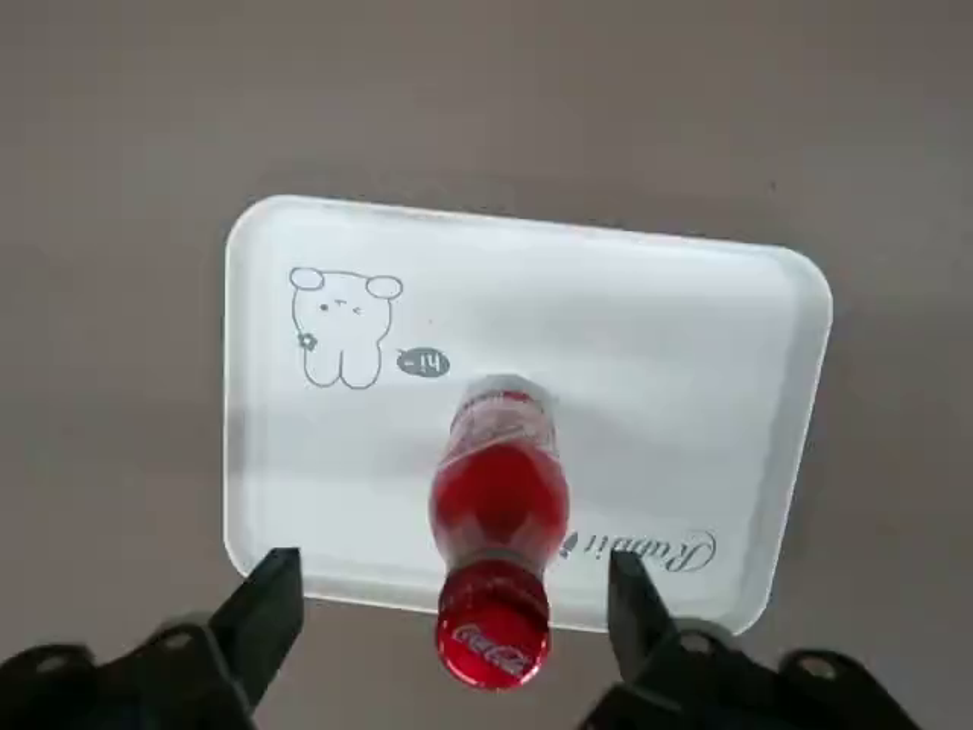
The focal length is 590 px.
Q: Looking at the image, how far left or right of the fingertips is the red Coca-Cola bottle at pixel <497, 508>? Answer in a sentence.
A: Compared with the fingertips, the red Coca-Cola bottle at pixel <497, 508> sits off to the side by 10 mm right.
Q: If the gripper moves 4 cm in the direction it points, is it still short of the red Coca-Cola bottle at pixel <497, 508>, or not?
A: No
